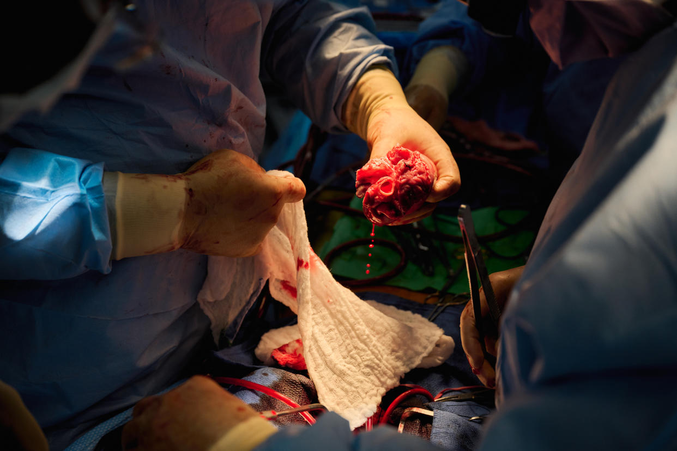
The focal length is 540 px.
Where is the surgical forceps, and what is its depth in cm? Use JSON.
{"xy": [472, 278], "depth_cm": 52.0}
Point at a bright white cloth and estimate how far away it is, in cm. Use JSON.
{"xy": [326, 320], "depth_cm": 60.6}
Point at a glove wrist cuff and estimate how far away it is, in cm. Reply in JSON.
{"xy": [147, 213], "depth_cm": 51.6}
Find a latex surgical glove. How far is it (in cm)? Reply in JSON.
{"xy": [198, 207], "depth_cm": 55.1}
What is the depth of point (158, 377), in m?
0.628
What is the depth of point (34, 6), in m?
0.279
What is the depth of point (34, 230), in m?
0.470
